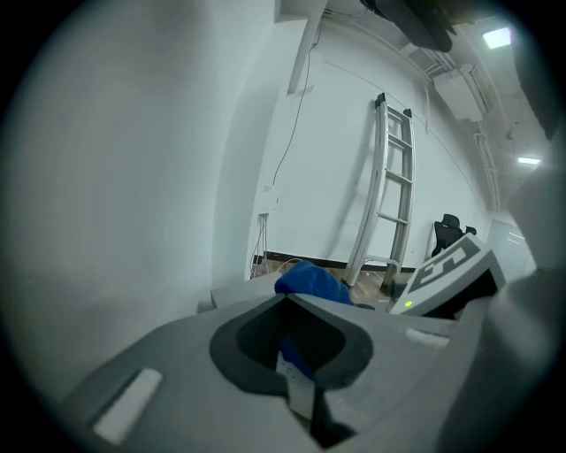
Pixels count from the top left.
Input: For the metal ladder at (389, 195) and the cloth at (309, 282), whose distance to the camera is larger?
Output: metal ladder
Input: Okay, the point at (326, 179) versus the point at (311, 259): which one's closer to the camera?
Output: point at (326, 179)
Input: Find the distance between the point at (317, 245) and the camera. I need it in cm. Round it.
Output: 123
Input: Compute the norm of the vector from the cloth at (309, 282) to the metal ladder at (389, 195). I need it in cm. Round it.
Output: 155
